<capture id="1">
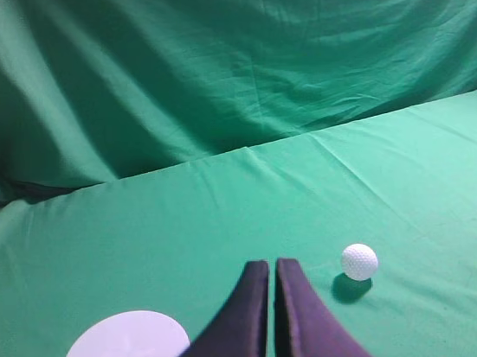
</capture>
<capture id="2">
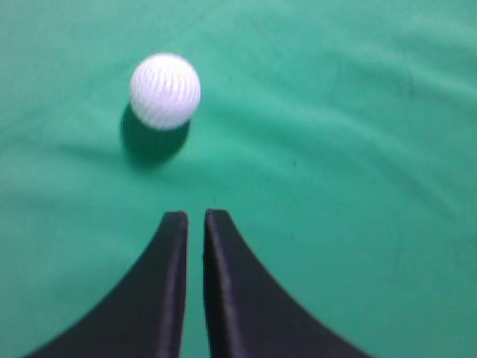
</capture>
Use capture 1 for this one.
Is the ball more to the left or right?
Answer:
Right.
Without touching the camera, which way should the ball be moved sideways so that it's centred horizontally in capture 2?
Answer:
Right.
